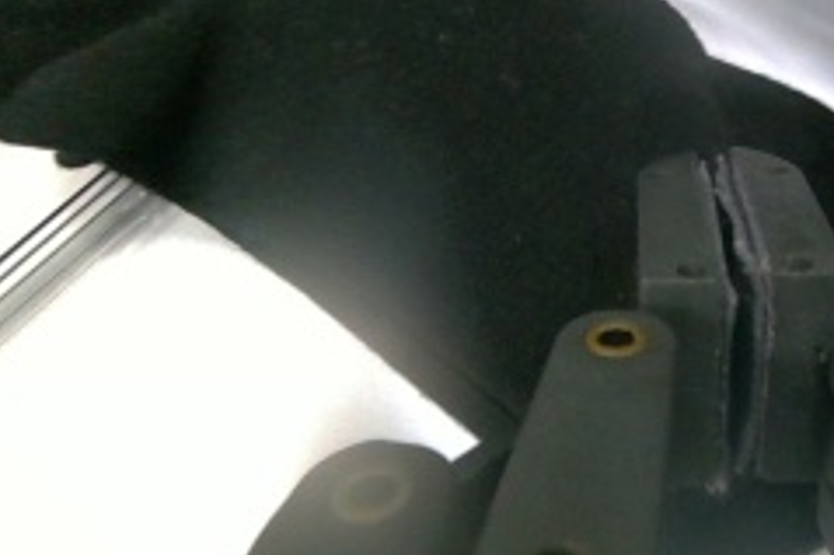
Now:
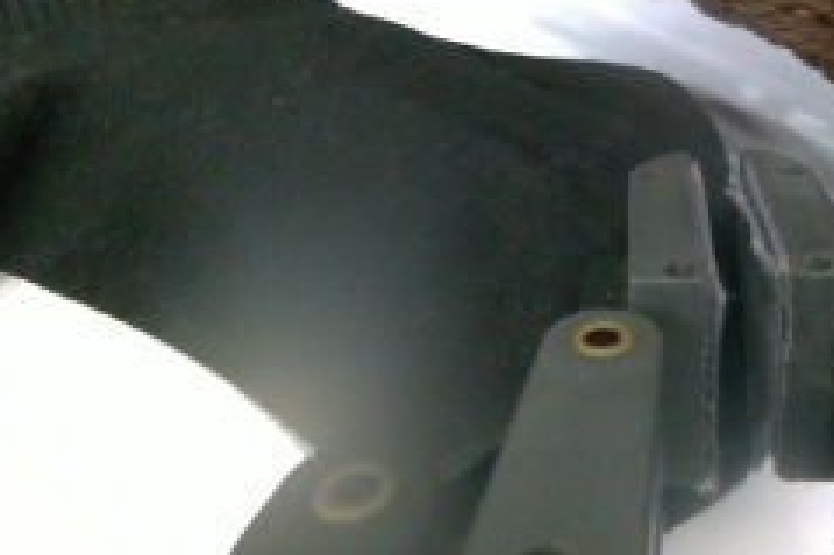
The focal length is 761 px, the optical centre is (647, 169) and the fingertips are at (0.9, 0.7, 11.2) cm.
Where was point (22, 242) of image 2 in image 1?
[196, 180]
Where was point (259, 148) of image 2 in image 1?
[424, 78]
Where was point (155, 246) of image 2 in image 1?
[323, 182]
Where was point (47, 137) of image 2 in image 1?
[213, 75]
